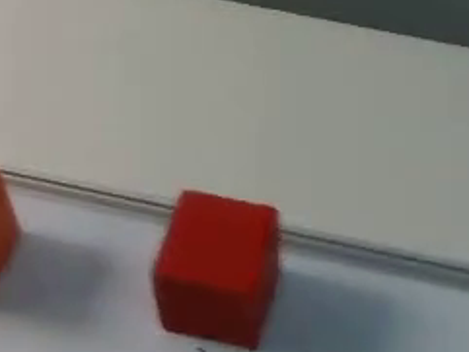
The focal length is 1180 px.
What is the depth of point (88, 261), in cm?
60.6
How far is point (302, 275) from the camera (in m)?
0.60
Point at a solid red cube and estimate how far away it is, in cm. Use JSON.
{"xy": [215, 275], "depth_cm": 53.4}
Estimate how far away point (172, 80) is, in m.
0.69
